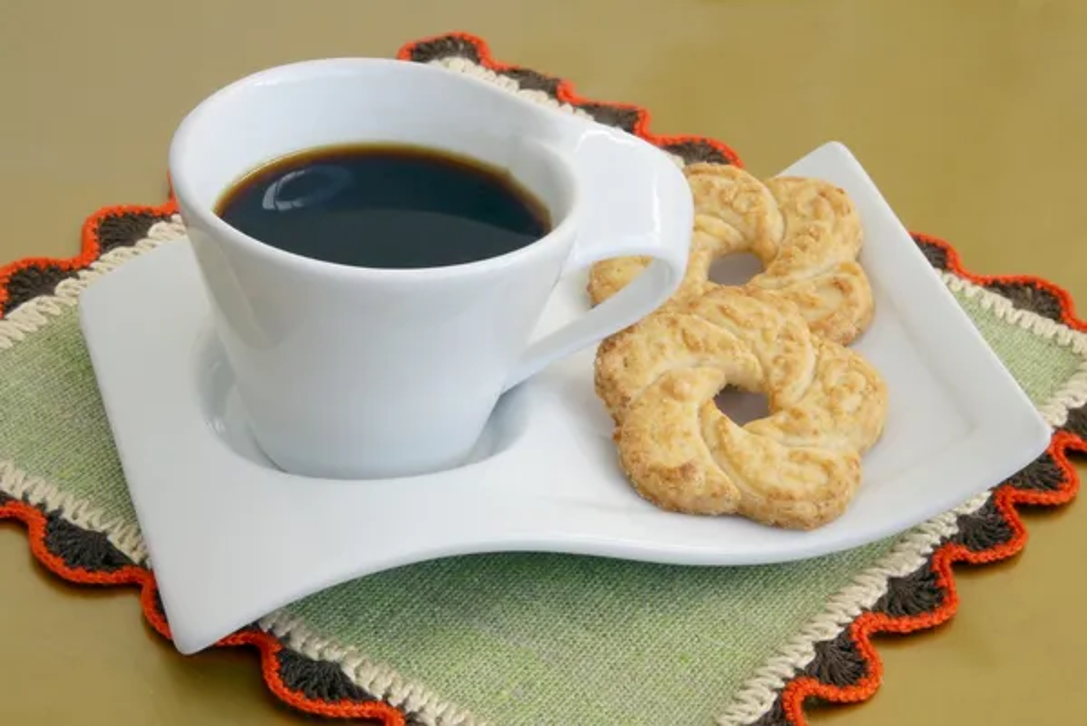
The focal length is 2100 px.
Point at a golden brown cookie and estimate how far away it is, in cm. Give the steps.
Location: (720, 448)
Edges: (596, 368), (868, 448)
Apparent size = sqrt((868 - 596)^2 + (448 - 368)^2) = 284 px
Physical size: about 6.3 cm
Distance from the camera = focal length * physical size / apparent size = 2100 * 6.3 / 284 = 46.6 cm
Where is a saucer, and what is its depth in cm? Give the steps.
Location: (517, 455)
Edges: (133, 477), (1031, 411)
Apparent size = sqrt((1031 - 133)^2 + (477 - 411)^2) = 900 px
Physical size: about 19.4 cm
Distance from the camera = focal length * physical size / apparent size = 2100 * 19.4 / 900 = 45.3 cm
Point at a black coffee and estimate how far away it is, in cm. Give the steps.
Location: (383, 207)
Edges: (220, 200), (546, 214)
Apparent size = sqrt((546 - 220)^2 + (214 - 200)^2) = 326 px
Physical size: about 7.0 cm
Distance from the camera = focal length * physical size / apparent size = 2100 * 7.0 / 326 = 45.1 cm
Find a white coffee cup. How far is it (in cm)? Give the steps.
Location: (410, 323)
Edges: (214, 308), (689, 196)
Apparent size = sqrt((689 - 214)^2 + (308 - 196)^2) = 488 px
Physical size: about 10.3 cm
Distance from the camera = focal length * physical size / apparent size = 2100 * 10.3 / 488 = 44.3 cm
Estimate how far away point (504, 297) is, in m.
0.421
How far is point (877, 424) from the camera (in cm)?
46.9
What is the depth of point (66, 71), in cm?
59.0
